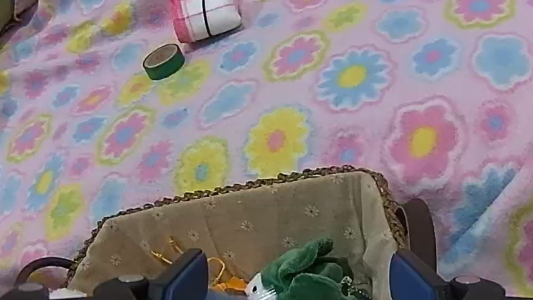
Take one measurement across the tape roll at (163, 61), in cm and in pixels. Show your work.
Actual span ≈ 4.7 cm
Edges: (145, 71), (182, 52)
Span in the image = √((182 − 145)² + (71 − 52)²) = 42 px
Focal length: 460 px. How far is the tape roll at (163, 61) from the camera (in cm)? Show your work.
Distance from the camera = focal length × actual span / span in the image = 460 × 4.7 / 42 = 51.5 cm
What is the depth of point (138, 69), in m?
0.540
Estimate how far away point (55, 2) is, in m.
0.630
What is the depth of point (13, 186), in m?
0.455
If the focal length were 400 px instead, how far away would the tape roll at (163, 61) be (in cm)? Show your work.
Distance from the camera = focal length × actual span / span in the image = 400 × 4.7 / 42 = 44.8 cm
